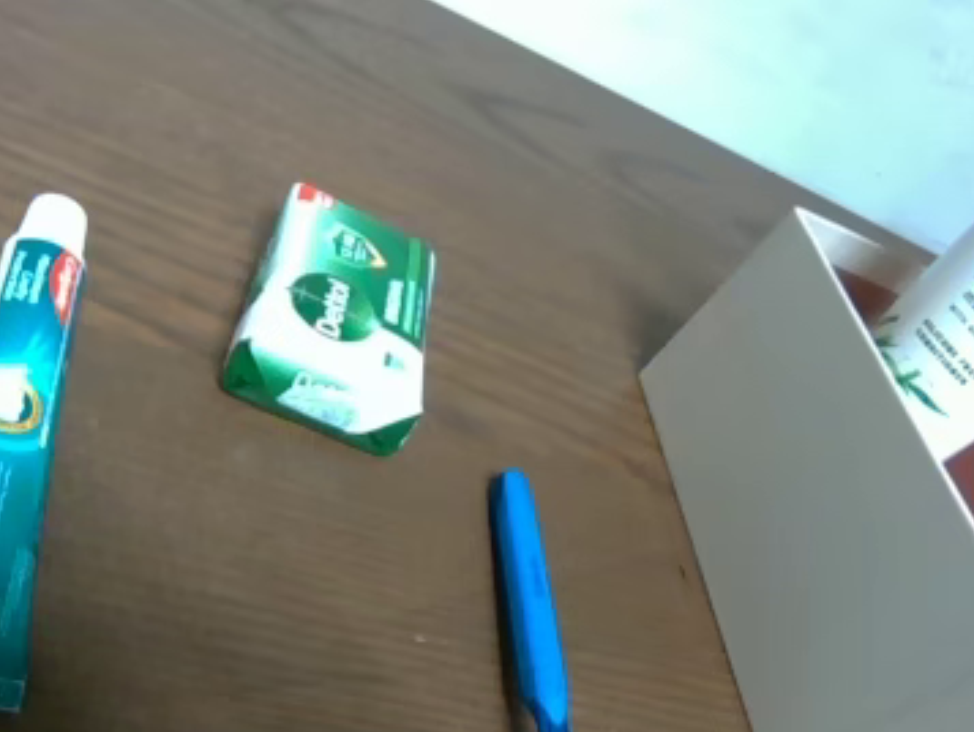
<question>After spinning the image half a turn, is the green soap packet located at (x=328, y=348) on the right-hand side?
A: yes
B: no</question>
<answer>A: yes</answer>
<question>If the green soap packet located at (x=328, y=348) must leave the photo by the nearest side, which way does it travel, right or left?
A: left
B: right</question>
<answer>A: left</answer>
